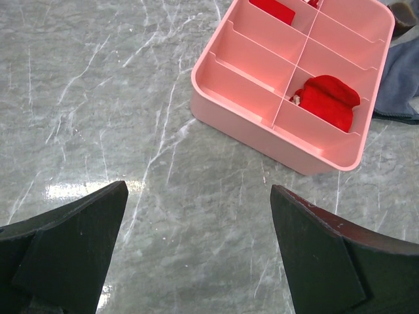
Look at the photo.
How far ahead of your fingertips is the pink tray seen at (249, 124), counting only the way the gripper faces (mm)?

149 mm.

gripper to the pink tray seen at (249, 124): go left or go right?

Right.

